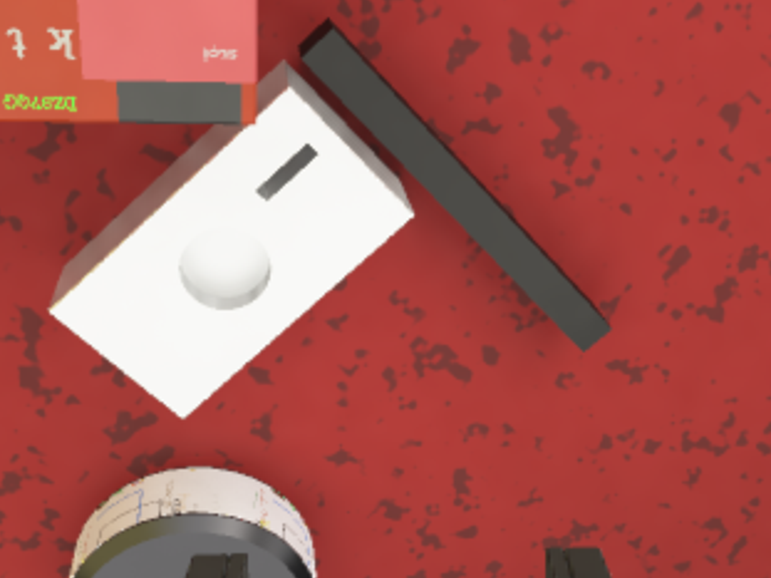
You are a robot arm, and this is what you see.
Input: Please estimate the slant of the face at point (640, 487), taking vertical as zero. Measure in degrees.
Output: 90
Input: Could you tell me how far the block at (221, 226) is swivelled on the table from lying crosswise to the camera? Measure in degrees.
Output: 42
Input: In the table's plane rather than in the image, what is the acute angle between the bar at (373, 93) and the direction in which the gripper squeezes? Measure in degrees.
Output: 49
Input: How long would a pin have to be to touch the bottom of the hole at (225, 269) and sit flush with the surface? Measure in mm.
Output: 9
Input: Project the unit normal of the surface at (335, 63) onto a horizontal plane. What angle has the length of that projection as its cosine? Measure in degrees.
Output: 90
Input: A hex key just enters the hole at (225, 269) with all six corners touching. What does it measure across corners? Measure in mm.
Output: 26
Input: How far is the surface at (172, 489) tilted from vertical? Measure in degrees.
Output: 0
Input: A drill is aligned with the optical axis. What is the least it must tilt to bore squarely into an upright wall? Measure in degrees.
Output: 64
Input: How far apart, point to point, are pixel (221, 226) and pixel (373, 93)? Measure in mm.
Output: 58
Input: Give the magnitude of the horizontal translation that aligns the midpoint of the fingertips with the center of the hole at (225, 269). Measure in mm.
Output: 38
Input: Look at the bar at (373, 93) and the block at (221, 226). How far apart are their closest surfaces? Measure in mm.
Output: 6
